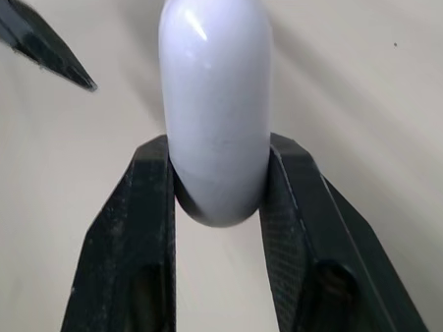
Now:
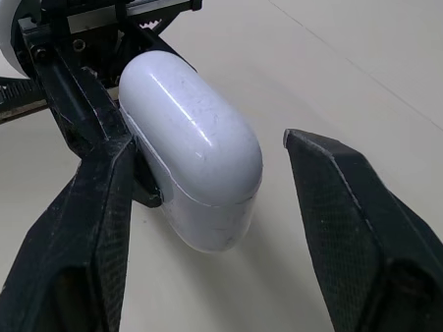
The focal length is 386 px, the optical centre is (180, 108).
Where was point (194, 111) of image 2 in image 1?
moved
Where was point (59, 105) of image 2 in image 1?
moved
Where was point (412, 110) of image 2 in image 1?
out of view
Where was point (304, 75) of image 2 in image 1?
out of view
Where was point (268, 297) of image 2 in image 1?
hidden
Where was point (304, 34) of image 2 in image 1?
out of view
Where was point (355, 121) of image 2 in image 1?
out of view
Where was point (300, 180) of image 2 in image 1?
on the gripper
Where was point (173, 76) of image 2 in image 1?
moved
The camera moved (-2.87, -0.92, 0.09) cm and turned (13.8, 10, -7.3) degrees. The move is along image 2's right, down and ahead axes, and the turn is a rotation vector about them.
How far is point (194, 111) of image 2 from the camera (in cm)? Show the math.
In image 1: it moved, so can't triangulate
Estimated depth ≈ 8.4 cm
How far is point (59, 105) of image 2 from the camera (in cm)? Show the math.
In image 1: it moved, so can't triangulate
Estimated depth ≈ 12.1 cm
